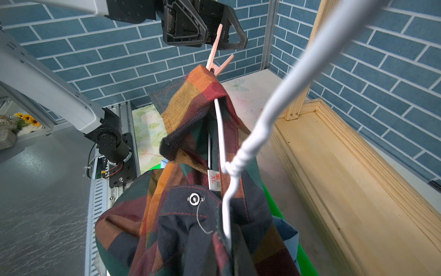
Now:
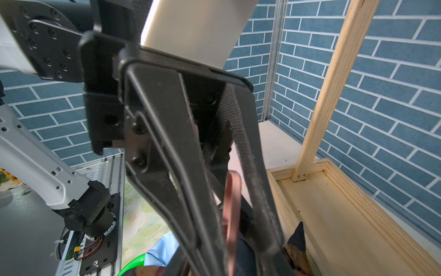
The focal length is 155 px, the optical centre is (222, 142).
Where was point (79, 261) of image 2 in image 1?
[107, 179]
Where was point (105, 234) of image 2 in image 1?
[124, 161]
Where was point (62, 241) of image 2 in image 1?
[89, 167]
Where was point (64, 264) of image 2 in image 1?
[95, 181]
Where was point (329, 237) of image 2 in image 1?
[312, 159]
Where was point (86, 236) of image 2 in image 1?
[109, 162]
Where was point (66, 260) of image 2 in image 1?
[96, 179]
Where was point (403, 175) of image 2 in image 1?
[384, 107]
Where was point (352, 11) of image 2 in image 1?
out of view
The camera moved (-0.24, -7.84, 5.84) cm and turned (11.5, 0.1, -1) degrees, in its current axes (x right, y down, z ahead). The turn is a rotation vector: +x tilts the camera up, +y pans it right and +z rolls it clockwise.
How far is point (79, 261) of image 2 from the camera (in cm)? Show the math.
In image 1: (107, 179)
Lens distortion: small, but non-square pixels can throw off triangulation
Depth by eye ≈ 37.0 cm
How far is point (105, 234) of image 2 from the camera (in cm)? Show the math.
In image 1: (124, 161)
Lens distortion: small, but non-square pixels can throw off triangulation
Depth by eye ≈ 40.0 cm
